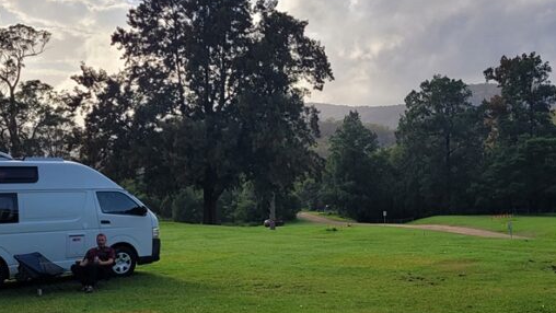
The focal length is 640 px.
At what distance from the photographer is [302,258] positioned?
17.9 meters

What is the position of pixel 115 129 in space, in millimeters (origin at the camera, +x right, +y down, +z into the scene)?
(-11301, -1874, 45442)

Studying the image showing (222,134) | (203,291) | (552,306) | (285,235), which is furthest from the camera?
(222,134)

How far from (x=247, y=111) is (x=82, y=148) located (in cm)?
1260

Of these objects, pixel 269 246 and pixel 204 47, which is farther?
pixel 204 47

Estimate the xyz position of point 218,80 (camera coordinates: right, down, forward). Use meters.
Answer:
(-4.33, -5.56, 47.10)

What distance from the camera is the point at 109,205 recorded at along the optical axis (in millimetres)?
14207

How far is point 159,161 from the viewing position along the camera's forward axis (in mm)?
44178

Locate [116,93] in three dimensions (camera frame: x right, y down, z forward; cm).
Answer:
(-1140, -446, 4613)

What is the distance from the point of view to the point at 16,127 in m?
57.7

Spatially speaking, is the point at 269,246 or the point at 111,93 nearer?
the point at 269,246

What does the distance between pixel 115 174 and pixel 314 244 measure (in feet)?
83.7

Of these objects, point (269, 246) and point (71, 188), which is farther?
point (269, 246)

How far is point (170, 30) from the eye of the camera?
46.3 metres

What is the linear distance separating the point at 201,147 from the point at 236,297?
31004 millimetres

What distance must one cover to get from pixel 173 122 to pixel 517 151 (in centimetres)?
4601

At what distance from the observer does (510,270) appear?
14280 millimetres

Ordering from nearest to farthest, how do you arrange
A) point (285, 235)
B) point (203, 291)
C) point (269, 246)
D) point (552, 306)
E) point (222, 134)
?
point (552, 306) → point (203, 291) → point (269, 246) → point (285, 235) → point (222, 134)

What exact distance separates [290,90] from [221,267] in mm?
32387

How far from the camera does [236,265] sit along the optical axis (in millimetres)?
16426

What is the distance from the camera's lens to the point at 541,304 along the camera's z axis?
10.1m

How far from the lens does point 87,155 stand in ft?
152

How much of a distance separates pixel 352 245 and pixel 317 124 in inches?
1019
